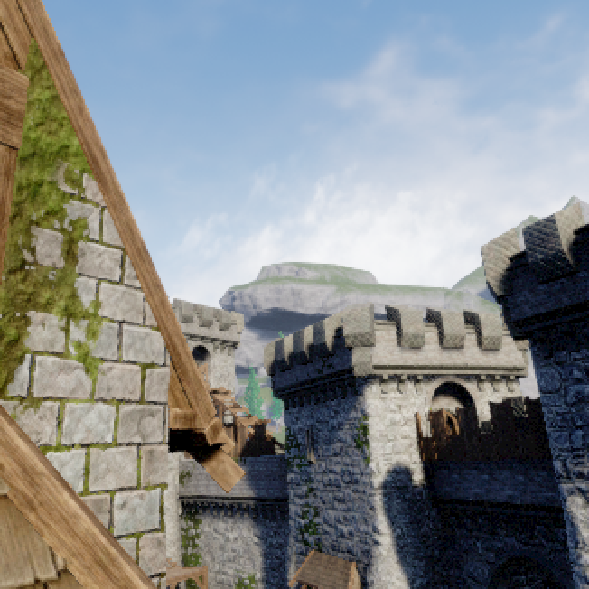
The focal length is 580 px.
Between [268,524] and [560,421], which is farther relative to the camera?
[268,524]

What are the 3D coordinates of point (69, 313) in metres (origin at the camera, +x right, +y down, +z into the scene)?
(-1.01, 0.07, 2.58)

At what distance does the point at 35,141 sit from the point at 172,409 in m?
1.46

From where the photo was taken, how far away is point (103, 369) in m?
2.69

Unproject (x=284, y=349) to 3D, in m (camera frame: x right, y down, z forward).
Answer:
(-0.65, 3.05, 34.64)

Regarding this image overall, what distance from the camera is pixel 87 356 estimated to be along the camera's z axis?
103 inches

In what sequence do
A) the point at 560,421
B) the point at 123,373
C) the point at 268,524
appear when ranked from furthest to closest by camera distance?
the point at 268,524, the point at 560,421, the point at 123,373

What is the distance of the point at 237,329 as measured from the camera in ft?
188

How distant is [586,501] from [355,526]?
1338 centimetres

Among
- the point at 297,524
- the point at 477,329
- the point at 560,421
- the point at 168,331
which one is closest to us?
the point at 168,331

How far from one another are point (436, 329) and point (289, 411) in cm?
1067

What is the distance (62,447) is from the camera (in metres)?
2.46

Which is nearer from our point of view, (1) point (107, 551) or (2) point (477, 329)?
(1) point (107, 551)

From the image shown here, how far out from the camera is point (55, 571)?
6.53ft

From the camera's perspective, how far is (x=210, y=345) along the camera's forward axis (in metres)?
54.6

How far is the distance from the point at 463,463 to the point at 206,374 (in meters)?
31.8

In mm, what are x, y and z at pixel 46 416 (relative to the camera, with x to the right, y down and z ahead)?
(-1023, 486, 2416)

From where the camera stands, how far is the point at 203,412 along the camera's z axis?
316cm

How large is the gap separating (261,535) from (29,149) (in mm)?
41607

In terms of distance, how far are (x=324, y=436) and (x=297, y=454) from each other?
356 centimetres

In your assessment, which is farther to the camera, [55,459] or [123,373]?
[123,373]

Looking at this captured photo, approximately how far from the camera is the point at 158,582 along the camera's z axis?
2.76 m

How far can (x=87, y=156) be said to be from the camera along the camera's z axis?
279 centimetres
